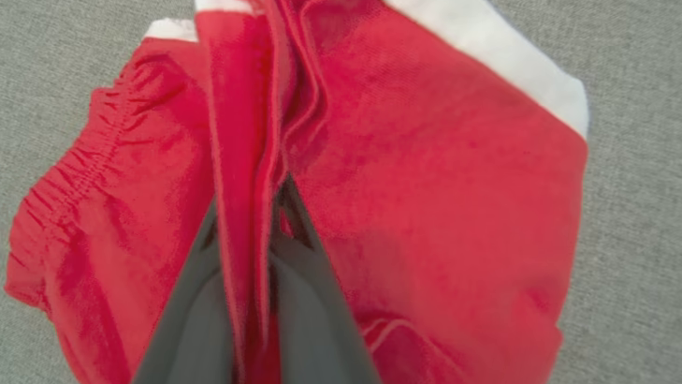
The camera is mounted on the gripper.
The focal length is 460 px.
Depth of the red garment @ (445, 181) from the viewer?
Approx. 15.6 cm.
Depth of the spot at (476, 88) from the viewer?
Approx. 16.2 cm.
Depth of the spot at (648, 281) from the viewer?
Approx. 18.5 cm.
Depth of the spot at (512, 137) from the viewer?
Approx. 16.3 cm.
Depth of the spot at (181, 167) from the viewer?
Approx. 13.1 cm.
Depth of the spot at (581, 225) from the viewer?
Approx. 18.5 cm.
